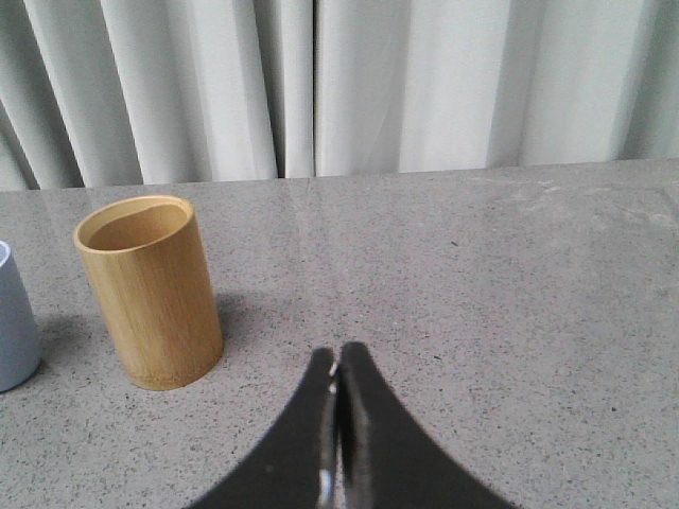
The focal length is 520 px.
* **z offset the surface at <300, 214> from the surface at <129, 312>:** 27.4 cm
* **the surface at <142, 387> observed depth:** 40.4 cm
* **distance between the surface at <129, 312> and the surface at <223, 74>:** 39.8 cm
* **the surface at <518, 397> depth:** 37.9 cm
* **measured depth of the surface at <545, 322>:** 44.4 cm
